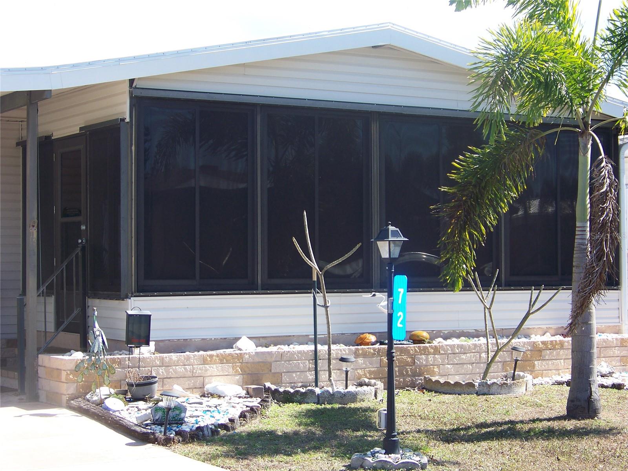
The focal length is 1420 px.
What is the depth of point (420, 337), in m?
14.33
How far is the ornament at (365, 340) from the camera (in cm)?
1410.0
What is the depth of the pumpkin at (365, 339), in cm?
1410.0
